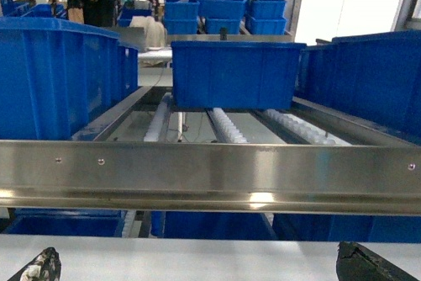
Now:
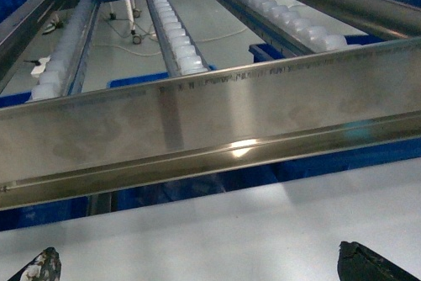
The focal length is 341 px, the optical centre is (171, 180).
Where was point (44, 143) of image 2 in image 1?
[154, 168]
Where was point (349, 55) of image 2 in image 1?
[343, 148]
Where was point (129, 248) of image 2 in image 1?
[181, 261]
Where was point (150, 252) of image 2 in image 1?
[196, 266]
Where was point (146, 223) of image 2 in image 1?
[195, 249]
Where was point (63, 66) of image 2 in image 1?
[156, 137]
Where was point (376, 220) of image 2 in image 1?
hidden
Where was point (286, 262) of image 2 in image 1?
out of view
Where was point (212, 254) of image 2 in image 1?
[241, 275]
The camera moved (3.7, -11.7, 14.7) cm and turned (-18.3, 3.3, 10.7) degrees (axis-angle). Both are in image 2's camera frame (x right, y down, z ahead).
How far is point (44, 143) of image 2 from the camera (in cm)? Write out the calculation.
Match in image 1: (154, 168)
Lens distortion: small
Without the rotation = (154, 168) rotated by (18.3, -3.3, -10.7) degrees = (120, 60)
Shift in y = 60 - 143 = -83 px
Pixels from centre = 60 - 180 = -120 px
Depth = (focal length · move down - pixels from centre · move ahead) / shift = (341 · (-11.7) - (-120) · 14.7) / (-83) = (-3989.7 - (-1764)) / (-83) = -2225.7 / (-83) = 26.8 cm
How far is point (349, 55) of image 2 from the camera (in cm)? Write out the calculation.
Match in image 1: (343, 148)
Lens distortion: small
Without the rotation = (343, 148) rotated by (18.3, -3.3, -10.7) degrees = (315, 0)
Shift in y = 0 - 55 = -55 px
Pixels from centre = 0 - 180 = -180 px
Depth = (focal length · move down - pixels from centre · move ahead) / shift = (341 · (-11.7) - (-180) · 14.7) / (-55) = (-3989.7 - (-2646)) / (-55) = -1343.7 / (-55) = 24.4 cm
